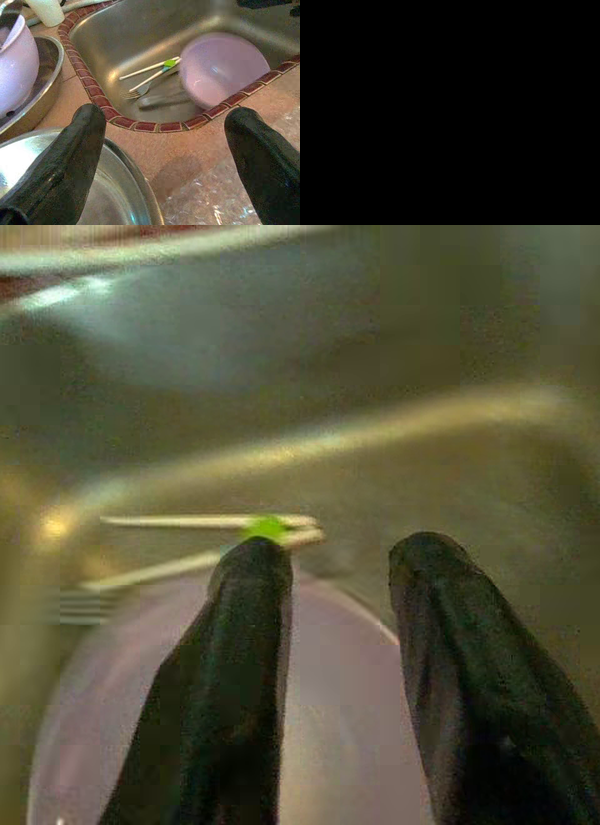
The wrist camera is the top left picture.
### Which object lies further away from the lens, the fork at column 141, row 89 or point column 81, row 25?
Probably the fork at column 141, row 89.

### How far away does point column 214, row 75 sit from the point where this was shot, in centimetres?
33 cm, roughly.

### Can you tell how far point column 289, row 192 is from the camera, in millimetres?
It's about 58 mm away.

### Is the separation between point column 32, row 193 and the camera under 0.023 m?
No

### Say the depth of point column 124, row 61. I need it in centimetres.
Maybe 44 cm.

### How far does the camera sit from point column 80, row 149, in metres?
Around 0.07 m.

